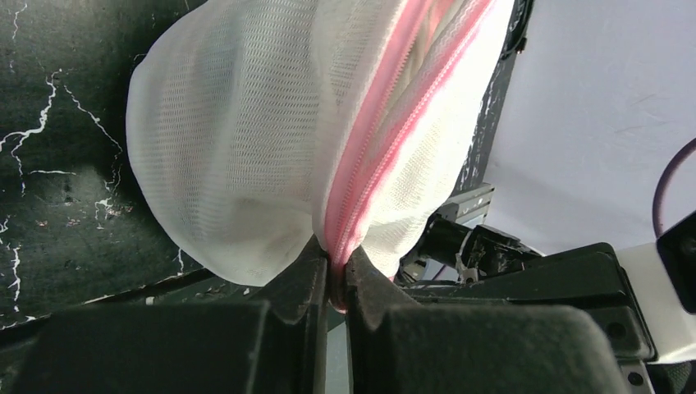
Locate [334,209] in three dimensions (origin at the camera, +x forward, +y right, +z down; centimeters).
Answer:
(11.4, -0.2, 0.3)

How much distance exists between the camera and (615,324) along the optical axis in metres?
0.170

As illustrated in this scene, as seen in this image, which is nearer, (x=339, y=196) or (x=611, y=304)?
(x=339, y=196)

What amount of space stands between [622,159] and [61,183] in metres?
0.728

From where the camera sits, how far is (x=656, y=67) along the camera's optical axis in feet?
1.762

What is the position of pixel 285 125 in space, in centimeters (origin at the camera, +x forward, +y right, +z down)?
(13.3, -2.1, -2.8)

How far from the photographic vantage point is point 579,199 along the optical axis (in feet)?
2.061

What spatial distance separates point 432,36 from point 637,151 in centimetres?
64.3

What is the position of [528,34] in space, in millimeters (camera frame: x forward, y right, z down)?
(634, 337, -299)

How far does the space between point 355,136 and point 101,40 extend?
132mm

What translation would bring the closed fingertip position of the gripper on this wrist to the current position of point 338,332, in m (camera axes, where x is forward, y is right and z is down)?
(0.272, -0.001, 0.140)

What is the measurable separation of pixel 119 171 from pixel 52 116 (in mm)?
37

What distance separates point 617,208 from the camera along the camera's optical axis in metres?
0.594

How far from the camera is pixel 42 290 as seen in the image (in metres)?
0.169

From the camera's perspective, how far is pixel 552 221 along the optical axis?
0.662 m

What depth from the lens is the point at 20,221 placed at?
15.4cm

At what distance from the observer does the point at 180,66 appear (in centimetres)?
14.8

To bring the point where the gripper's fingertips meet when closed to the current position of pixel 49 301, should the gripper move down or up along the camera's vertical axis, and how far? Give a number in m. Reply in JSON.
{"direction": "down", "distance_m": 0.032}

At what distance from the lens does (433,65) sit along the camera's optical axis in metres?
0.103

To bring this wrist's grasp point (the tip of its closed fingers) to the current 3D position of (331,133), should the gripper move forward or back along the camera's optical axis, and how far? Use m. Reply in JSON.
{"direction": "back", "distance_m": 0.034}

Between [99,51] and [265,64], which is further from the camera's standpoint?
[99,51]

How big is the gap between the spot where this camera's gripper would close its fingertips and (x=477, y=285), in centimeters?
9.7

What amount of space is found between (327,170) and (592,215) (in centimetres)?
67.7

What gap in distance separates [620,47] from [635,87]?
6.8cm

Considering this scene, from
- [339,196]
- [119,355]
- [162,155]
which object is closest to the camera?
[119,355]

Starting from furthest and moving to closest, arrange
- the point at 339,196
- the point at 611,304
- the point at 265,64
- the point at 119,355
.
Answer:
the point at 611,304
the point at 265,64
the point at 339,196
the point at 119,355

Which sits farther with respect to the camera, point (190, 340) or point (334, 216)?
point (334, 216)
